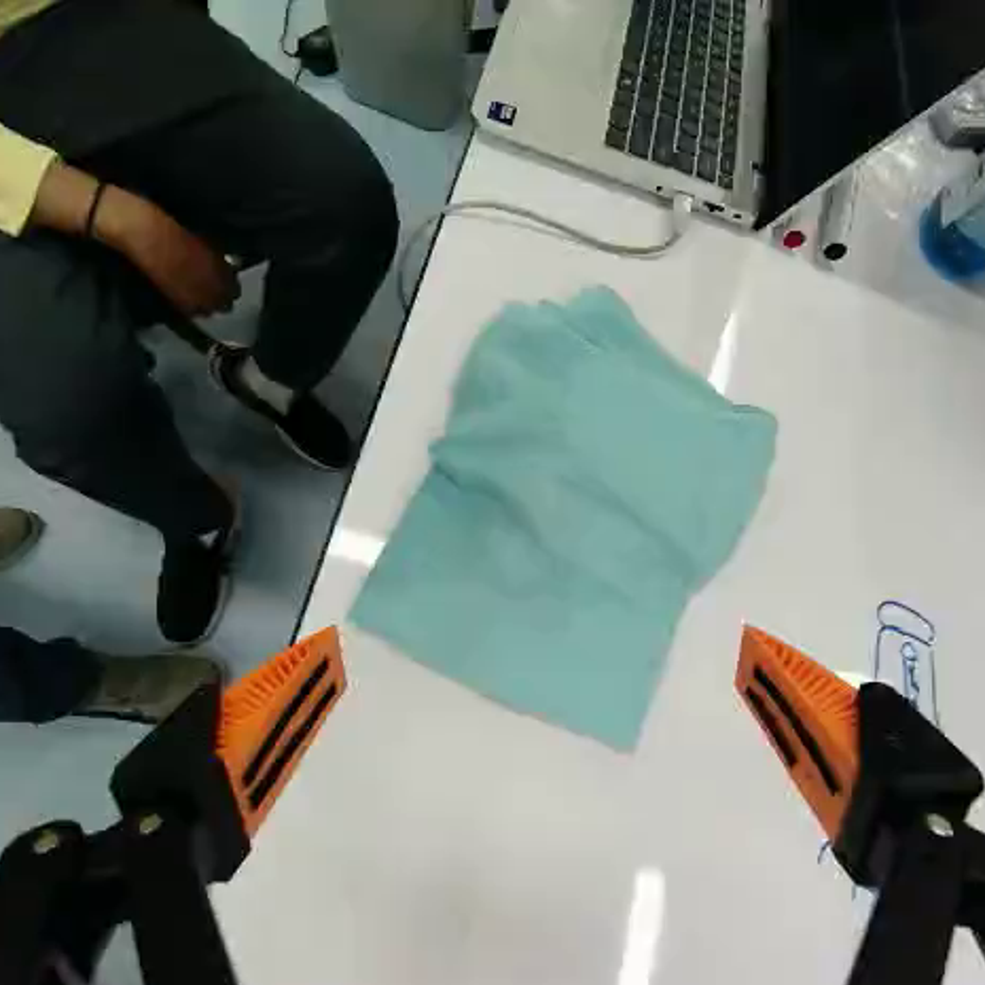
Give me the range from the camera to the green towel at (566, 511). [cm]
That's 27.5 cm.
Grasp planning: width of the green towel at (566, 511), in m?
About 0.169 m across.
